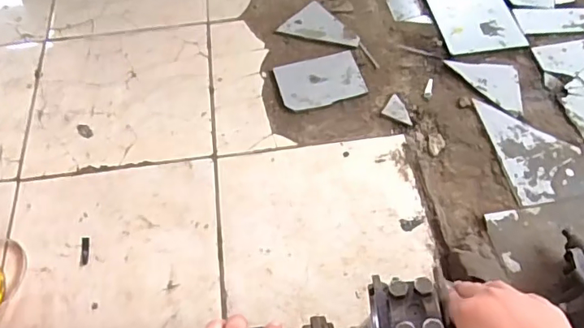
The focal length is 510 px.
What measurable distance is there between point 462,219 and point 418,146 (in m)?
0.17

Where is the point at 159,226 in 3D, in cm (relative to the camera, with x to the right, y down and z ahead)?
(-25.0, 11.7, 97.1)

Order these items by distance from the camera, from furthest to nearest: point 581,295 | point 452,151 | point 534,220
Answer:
point 452,151 > point 534,220 > point 581,295

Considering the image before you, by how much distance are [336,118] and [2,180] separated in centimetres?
67.6

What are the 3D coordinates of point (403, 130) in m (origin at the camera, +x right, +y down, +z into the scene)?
(0.232, -0.070, 1.055)

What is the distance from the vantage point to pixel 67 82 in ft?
3.67

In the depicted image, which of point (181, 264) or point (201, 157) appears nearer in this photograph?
point (181, 264)

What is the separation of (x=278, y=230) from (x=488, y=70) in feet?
1.89

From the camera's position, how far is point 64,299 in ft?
2.96

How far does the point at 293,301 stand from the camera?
90.1 centimetres

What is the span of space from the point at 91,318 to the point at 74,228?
0.579 ft

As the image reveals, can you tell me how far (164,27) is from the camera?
118.9 centimetres

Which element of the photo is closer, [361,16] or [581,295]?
[581,295]

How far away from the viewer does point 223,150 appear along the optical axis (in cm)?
103.8

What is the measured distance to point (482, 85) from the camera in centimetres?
106.8

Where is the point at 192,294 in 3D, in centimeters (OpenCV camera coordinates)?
(-17.6, 22.9, 90.6)

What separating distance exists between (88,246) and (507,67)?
3.051ft

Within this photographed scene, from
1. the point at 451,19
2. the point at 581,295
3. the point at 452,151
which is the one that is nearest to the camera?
the point at 581,295

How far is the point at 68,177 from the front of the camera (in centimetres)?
101.1

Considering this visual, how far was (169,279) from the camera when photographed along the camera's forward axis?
91.9 cm

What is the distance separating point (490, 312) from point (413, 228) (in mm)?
530

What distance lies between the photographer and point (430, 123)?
1.06 m
